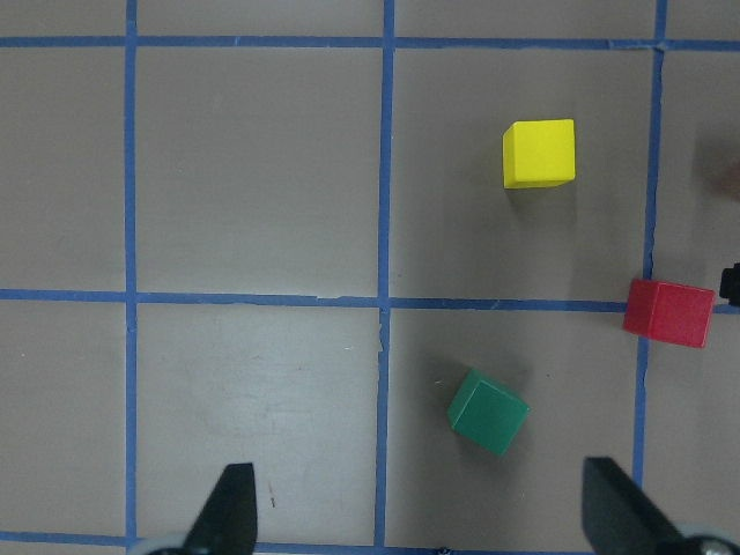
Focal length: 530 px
range to point (x=396, y=128) (m): 0.492
estimated 3D distance, point (x=346, y=269) to point (x=396, y=128) (m): 0.138
point (x=458, y=176) distance from point (x=57, y=494) (m): 0.493
straight-line distance point (x=490, y=35) to point (x=119, y=467) (m): 0.537
range to point (x=458, y=176) (m): 0.492
camera depth of point (x=252, y=258) (m): 0.503
range to point (x=490, y=35) (m): 0.485
